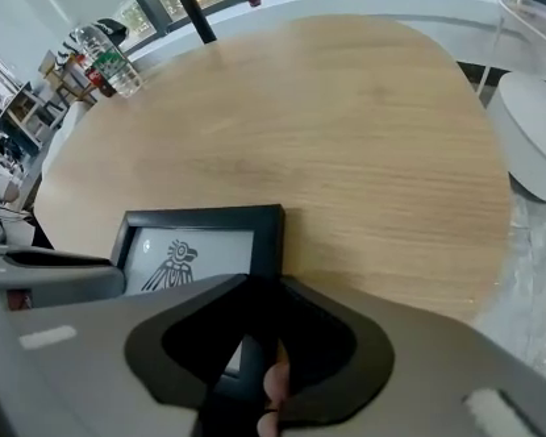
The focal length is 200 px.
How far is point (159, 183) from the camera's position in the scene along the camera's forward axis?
7.25 inches

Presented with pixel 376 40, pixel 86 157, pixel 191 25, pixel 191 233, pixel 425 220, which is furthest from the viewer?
pixel 191 25

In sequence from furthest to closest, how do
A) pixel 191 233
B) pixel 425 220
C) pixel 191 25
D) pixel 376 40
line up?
pixel 191 25 > pixel 376 40 > pixel 191 233 > pixel 425 220

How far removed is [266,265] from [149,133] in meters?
0.25

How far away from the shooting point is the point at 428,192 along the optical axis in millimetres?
108

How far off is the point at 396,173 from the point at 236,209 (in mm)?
109

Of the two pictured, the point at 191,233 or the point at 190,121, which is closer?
the point at 191,233

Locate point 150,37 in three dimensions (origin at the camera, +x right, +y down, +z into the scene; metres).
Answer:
(-0.925, -1.310, 0.937)

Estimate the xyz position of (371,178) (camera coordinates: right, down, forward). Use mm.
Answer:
(66, -25, 123)

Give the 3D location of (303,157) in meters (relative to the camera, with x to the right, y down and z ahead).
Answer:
(0.023, -0.046, 0.144)

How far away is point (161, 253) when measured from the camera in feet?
0.45

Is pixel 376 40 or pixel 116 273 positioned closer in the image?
pixel 116 273

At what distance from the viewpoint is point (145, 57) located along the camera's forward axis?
33.81 inches

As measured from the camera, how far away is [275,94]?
0.18m

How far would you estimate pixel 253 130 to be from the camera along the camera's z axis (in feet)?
0.56

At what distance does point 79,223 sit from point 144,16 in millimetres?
1686

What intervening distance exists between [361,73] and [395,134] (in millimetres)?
88

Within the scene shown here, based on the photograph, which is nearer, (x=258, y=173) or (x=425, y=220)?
(x=425, y=220)

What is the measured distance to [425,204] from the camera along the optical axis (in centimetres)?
10.7

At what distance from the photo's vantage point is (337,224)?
12.1 centimetres

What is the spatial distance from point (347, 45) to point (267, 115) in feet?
0.49

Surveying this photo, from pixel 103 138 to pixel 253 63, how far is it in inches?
13.05

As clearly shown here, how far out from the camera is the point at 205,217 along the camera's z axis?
132 mm
